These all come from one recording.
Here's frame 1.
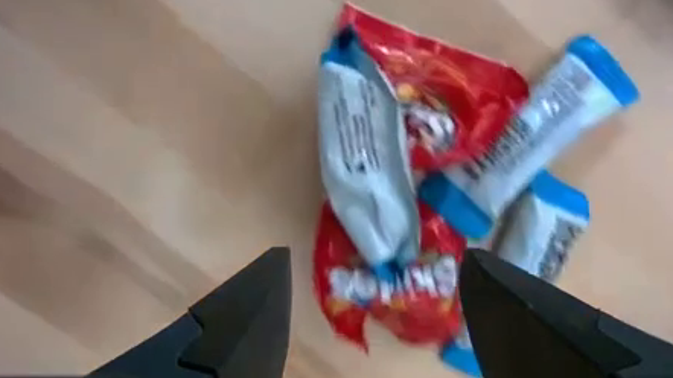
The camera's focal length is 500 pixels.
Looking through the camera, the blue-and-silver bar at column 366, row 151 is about 176mm away.
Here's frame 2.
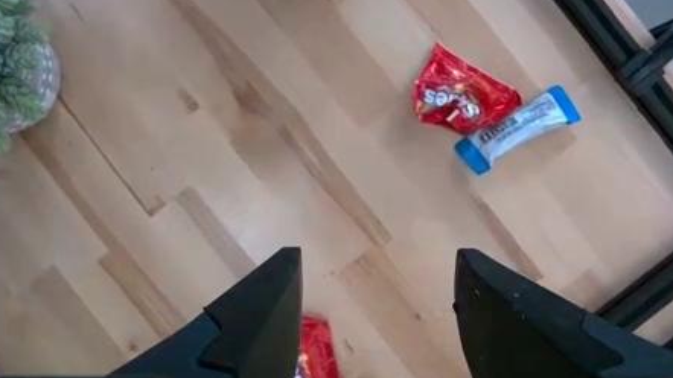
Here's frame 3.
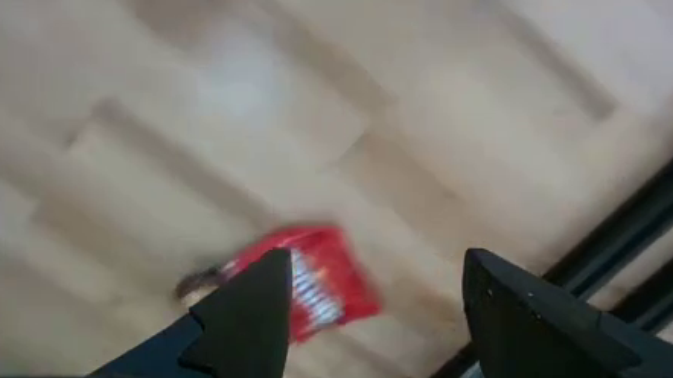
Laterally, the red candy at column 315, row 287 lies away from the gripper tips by 28mm left.
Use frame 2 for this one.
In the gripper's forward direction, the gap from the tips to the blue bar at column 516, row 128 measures 267mm.
